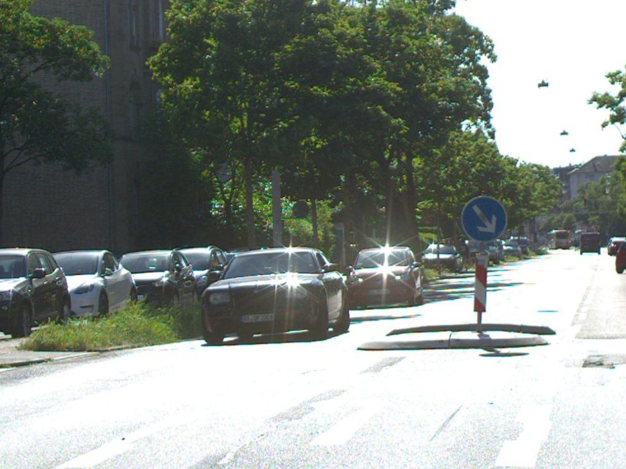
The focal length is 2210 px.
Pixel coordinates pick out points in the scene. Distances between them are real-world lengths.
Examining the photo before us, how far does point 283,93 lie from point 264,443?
116 ft

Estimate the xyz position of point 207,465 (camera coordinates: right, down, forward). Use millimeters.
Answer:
(-683, 1481, 14206)

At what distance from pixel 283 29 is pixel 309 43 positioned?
3212 mm

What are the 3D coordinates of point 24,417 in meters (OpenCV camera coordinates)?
(-2.47, 1.56, 18.82)

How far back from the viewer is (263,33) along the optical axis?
4884 cm

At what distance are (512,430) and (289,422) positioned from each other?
1.91 m

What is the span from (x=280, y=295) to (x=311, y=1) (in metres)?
17.5

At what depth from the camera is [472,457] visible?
14401mm

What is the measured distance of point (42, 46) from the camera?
258 ft

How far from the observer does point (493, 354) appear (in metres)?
26.3

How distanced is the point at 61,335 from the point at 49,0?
42778 mm

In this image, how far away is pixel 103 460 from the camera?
1482 cm

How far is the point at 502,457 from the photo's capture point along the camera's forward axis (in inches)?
567

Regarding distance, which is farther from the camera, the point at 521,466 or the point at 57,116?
the point at 57,116

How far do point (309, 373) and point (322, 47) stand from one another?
27020 millimetres

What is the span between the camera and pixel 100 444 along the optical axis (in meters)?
16.0

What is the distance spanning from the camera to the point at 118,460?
582 inches

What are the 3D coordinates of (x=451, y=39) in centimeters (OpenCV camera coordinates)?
(467, -654, 7467)

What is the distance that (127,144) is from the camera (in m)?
75.5
